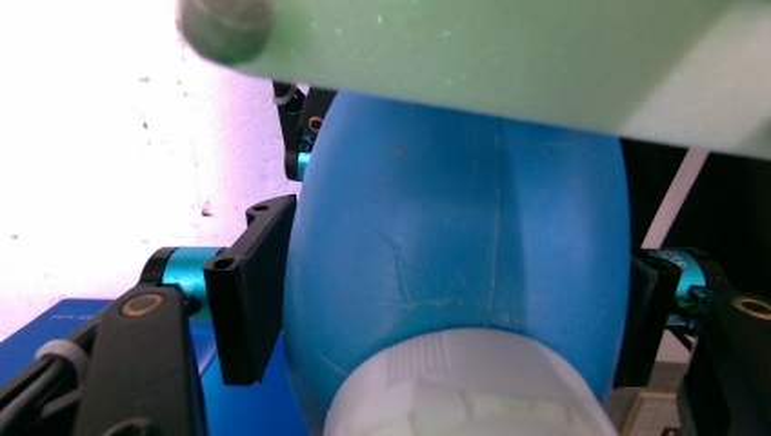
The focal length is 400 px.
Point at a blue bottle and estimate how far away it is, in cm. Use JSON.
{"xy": [460, 229], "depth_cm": 6.3}
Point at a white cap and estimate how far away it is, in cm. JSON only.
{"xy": [464, 380], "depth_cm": 5.3}
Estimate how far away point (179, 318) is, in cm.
6.5
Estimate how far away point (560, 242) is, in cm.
6.3
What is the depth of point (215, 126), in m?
0.279
